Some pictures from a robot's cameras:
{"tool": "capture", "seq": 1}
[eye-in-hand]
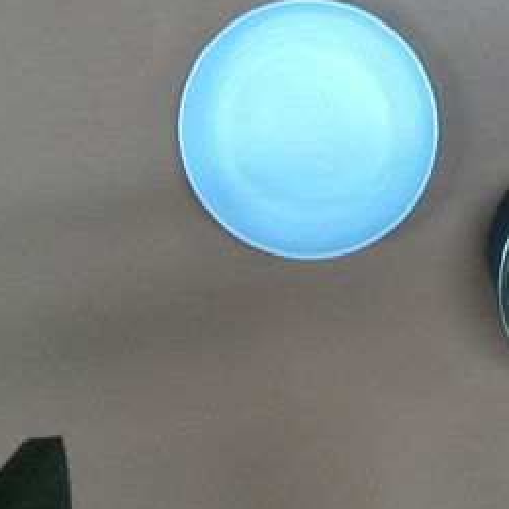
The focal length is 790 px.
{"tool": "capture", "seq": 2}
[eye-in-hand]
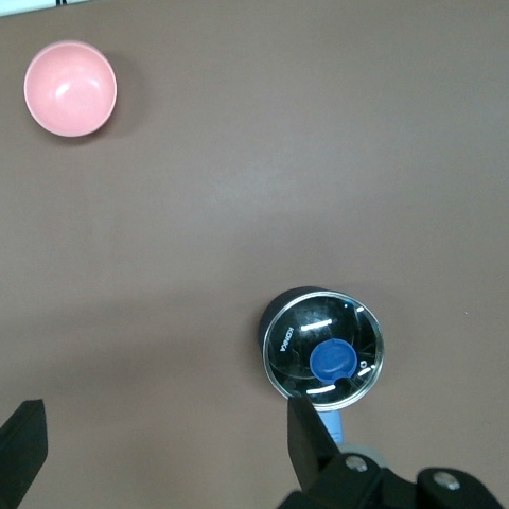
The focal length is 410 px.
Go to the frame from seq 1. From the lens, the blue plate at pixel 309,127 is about 623 mm away.
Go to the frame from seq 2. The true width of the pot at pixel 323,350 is 183 mm.
